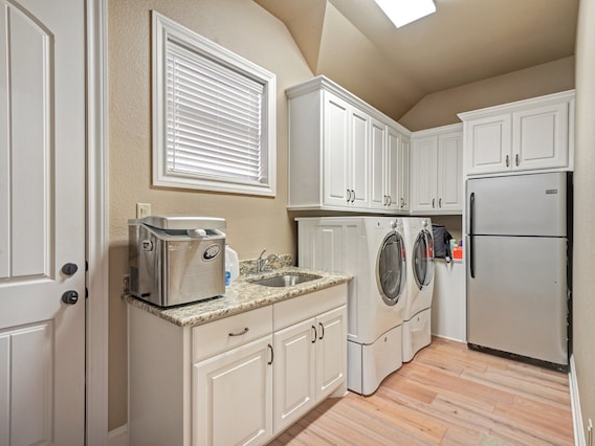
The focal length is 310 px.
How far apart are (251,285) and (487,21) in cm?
288

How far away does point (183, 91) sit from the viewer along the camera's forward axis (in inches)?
77.0

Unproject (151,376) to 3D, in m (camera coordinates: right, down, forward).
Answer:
(-0.69, 0.73, 1.47)

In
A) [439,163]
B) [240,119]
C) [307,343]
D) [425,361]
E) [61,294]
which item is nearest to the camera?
[61,294]

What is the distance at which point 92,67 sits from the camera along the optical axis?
152 cm

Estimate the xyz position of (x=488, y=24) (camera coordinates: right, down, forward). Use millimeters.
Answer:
(1621, -1684, 2685)

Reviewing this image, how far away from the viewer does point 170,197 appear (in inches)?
73.3

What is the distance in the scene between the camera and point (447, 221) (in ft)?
12.6

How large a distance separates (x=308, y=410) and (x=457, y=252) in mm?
2201

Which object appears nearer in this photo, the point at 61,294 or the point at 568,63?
the point at 61,294

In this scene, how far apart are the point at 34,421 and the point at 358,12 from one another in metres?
3.26

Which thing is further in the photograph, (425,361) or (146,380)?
(425,361)

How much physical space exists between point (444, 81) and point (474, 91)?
38 centimetres

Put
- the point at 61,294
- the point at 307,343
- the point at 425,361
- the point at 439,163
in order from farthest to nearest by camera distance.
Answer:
the point at 439,163, the point at 425,361, the point at 307,343, the point at 61,294

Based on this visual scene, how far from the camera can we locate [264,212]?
2449mm

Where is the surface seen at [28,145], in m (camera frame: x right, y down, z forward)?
(-1.17, -0.34, 1.34)

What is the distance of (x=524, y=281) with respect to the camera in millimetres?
2749

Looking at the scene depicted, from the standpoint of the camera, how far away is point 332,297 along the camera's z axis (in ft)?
6.93

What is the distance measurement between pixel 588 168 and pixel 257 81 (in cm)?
209

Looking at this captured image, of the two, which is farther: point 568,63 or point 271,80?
point 568,63

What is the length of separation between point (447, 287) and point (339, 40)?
103 inches

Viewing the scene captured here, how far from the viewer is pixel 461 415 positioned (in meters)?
2.03

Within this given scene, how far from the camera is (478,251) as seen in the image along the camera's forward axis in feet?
9.77
